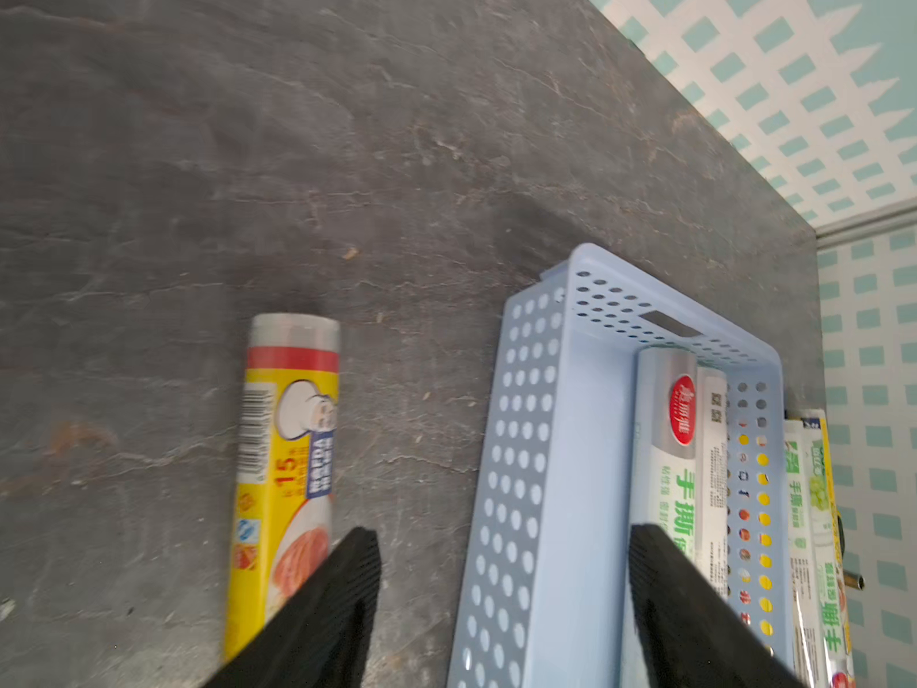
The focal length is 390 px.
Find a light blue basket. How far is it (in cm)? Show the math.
Position in the image: (552, 636)
Endpoints: (619, 259), (619, 643)
Size in the image = 643 − 259 = 384 px
Physical size ≈ 27.8 cm
Depth = focal length × physical size / size in the image = 390 × 27.8 / 384 = 28.2 cm
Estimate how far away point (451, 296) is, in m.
0.266
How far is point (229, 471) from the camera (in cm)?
18.7
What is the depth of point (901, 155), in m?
0.550
